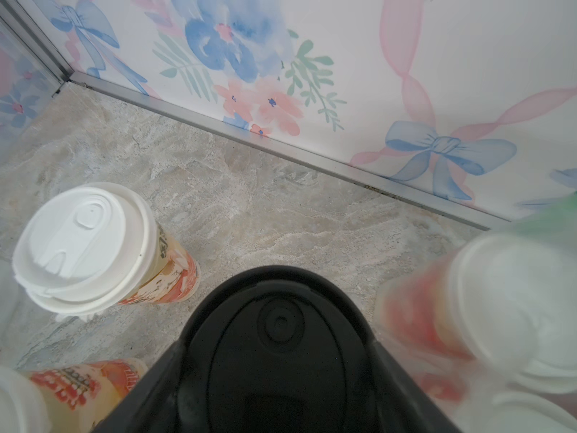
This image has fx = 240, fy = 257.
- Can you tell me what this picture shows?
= Several printed cups with white lids and a dark, round-topped object in the foreground are on a grey stone-look surface, in front of a panel decorated with flowers and bows.
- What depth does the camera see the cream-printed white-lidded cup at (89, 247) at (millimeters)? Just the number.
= 156
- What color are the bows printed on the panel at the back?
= The bows are blue.
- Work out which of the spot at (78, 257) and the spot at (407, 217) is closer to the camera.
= spot at (78, 257)
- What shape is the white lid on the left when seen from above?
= Round, like a disc
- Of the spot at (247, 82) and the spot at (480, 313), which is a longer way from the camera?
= spot at (247, 82)
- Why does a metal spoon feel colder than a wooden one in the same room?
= Metal conducts heat away from your hand faster than wood does.
